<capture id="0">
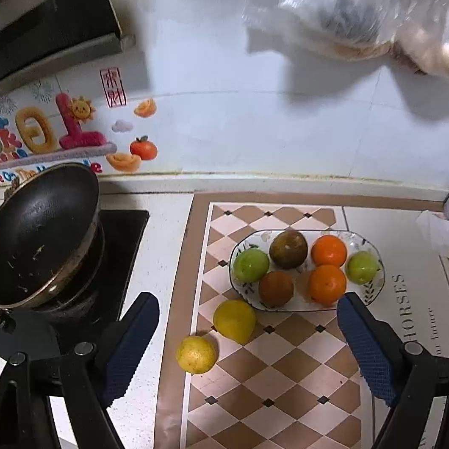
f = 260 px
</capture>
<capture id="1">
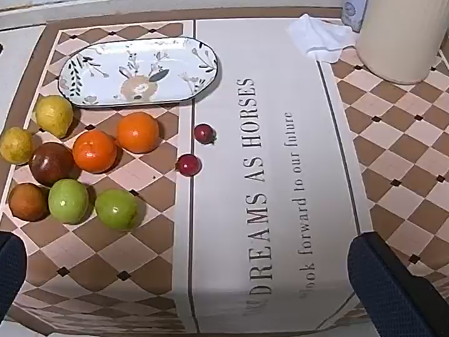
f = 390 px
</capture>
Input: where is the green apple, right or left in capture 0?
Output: right
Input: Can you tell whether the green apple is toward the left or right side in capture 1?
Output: left
